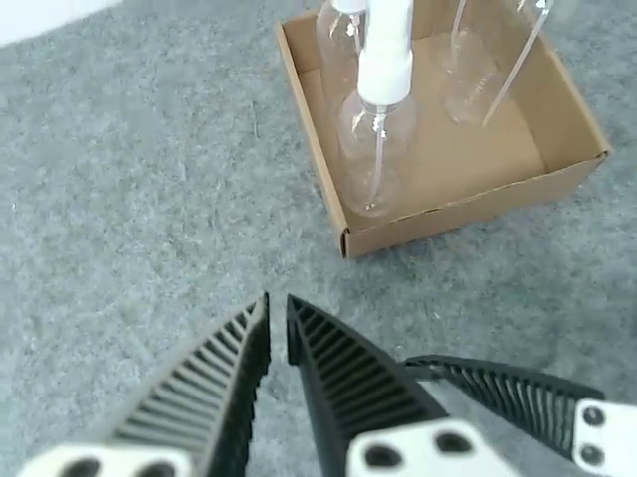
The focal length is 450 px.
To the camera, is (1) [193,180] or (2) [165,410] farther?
(1) [193,180]

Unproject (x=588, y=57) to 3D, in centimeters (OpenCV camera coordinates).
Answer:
(17.8, -12.2, 29.5)

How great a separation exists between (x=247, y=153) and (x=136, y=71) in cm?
11.7

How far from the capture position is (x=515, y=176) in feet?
0.94

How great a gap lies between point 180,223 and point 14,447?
0.17 meters

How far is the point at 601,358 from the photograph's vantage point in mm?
242

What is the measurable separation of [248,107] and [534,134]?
19.3cm

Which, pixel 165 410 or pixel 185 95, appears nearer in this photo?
pixel 165 410

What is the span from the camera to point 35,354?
0.28 meters

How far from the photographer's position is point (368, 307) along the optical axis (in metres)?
0.26

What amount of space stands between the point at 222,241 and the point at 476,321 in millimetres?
160

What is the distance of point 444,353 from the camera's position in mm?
252

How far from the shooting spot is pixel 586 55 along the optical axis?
0.29m

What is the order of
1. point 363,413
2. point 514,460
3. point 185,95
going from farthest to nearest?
point 185,95 → point 514,460 → point 363,413

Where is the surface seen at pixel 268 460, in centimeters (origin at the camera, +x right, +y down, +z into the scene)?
(-2.7, 12.0, 24.8)

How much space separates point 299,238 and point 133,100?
0.17m

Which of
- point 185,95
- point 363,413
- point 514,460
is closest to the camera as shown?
point 363,413

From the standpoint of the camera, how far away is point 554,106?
0.27 metres

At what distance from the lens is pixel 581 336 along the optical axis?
0.24m

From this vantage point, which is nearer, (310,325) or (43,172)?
(310,325)

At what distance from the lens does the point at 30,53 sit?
0.36 metres

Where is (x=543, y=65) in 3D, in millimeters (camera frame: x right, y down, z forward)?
(136, -107, 271)

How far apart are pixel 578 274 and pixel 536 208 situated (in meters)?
0.04
